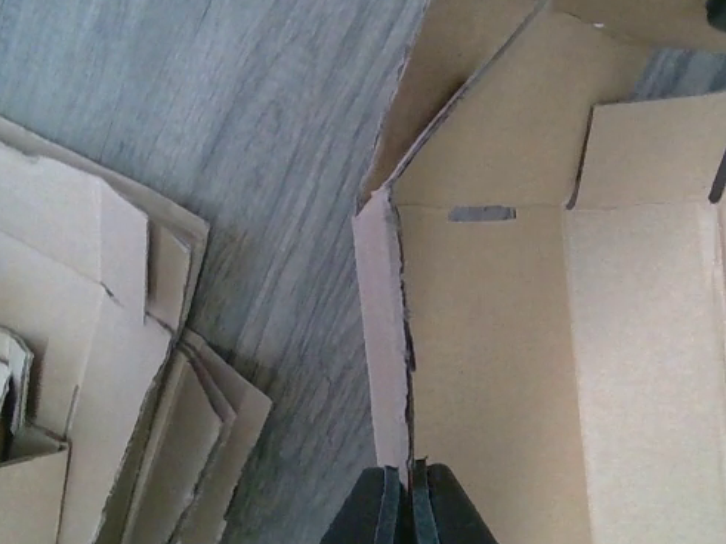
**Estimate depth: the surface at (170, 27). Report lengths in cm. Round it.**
Approximately 32 centimetres

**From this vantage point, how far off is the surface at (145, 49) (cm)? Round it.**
Approximately 33 centimetres

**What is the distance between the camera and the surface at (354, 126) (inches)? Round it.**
Approximately 11 inches

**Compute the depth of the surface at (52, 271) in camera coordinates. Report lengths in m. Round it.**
Approximately 0.34 metres

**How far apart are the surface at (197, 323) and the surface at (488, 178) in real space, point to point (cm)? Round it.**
Approximately 20 centimetres

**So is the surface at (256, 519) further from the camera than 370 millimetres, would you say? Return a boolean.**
False

